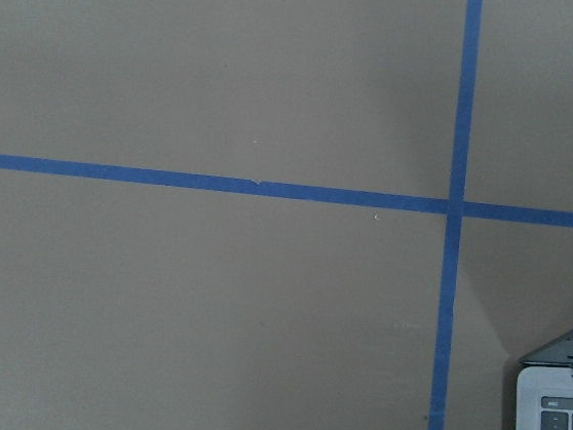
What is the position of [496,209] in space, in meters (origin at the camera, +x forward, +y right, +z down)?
(0.315, 0.140, -0.003)

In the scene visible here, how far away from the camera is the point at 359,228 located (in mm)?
322

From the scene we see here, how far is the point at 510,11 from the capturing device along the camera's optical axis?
315mm

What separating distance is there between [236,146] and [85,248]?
0.13 meters

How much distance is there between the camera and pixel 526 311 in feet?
1.03

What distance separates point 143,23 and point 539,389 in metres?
0.36

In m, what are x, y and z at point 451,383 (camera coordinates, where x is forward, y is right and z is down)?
(0.316, 0.109, 0.112)

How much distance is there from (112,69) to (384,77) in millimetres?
190

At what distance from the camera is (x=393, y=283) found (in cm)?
32.0

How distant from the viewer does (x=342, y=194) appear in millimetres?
323

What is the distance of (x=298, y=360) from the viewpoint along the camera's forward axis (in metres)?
0.32

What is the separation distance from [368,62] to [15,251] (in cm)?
28.0

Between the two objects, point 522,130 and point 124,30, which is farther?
point 124,30

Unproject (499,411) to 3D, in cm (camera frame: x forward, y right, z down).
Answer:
(31.4, 14.0, 12.9)

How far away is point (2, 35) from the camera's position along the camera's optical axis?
34.2 centimetres

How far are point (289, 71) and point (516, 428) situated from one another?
0.28 m

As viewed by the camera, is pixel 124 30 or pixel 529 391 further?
pixel 124 30

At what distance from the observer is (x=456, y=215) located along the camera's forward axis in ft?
1.04

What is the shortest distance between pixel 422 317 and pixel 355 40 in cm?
19.3

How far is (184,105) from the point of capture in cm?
33.2

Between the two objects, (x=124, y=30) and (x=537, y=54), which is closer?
(x=537, y=54)
